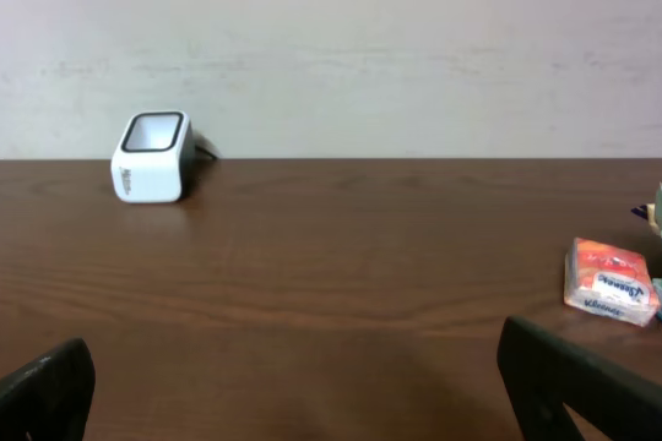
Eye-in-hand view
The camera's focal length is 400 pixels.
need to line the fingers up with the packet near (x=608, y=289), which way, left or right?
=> right
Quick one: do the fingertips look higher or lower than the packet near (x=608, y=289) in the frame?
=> lower
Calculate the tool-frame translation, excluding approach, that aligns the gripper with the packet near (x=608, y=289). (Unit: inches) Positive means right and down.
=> (9.9, 4.2)
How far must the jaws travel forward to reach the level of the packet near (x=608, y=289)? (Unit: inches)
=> 7.3
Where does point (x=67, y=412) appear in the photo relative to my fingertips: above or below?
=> below
